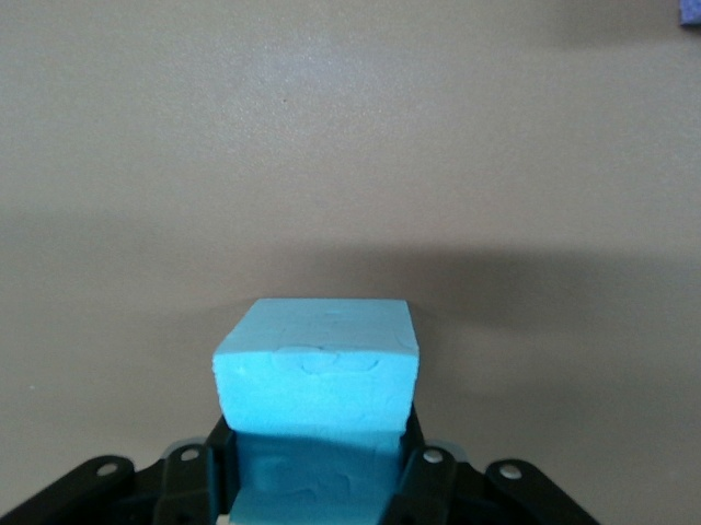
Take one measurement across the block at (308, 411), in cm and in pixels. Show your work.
True size ≈ 5.7 cm
Edge pixels: (222, 411), (409, 411)
Apparent size = 409 - 222 = 187 px
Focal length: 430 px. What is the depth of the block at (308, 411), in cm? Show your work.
Distance = focal length · true size / apparent size = 430 · 5.7 / 187 = 13.1 cm
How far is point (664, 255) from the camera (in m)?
0.16
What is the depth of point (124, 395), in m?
0.20
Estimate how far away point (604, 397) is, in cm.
17.7
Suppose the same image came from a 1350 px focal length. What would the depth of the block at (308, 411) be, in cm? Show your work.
Distance = focal length · true size / apparent size = 1350 · 5.7 / 187 = 41.1 cm
